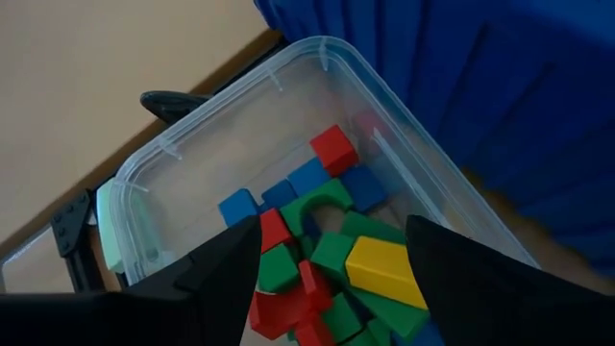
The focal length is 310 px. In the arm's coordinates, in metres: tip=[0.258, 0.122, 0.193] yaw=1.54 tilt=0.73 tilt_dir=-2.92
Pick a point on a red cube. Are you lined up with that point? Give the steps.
Red cube: pixel (334, 149)
Spot straight below the gripper: (363, 261)
Offset right in the image ≈ -0.020 m
Offset up in the image ≈ 0.095 m
Image right, in the arm's axes = (cos(yaw), sin(yaw)) = (cos(1.54), sin(1.54)) = (0.031, 1.000)
Image up, in the arm's axes = (-sin(yaw), cos(yaw)) = (-1.000, 0.031)
Move = offset right × image right + offset up × image up = -0.020 × (0.031, 1.000) + 0.095 × (-1.000, 0.031) = (-0.096, -0.017) m
New position = tip + move = (0.258, 0.122) + (-0.096, -0.017) = (0.162, 0.105) m
Length of the move = √((-0.096)² + (-0.017)²) = 0.097 m
Lined up (within 0.02 m)? 0.097 ≥ 0.02, so no
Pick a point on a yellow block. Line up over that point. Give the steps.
Yellow block: pixel (385, 272)
Spot straight below the gripper: (363, 261)
Offset right in the image ≈ 0.015 m
Offset up in the image ≈ -0.008 m
Image right, in the arm's axes = (cos(yaw), sin(yaw)) = (cos(1.54), sin(1.54)) = (0.031, 1.000)
Image up, in the arm's axes = (-sin(yaw), cos(yaw)) = (-1.000, 0.031)
Move = offset right × image right + offset up × image up = 0.015 × (0.031, 1.000) + (-0.008) × (-1.000, 0.031) = (0.008, 0.015) m
New position = tip + move = (0.258, 0.122) + (0.008, 0.015) = (0.266, 0.137) m
Length of the move = √(0.008² + 0.015²) = 0.017 m
Already lined up (within 0.02 m)? 0.017 < 0.02, so yes
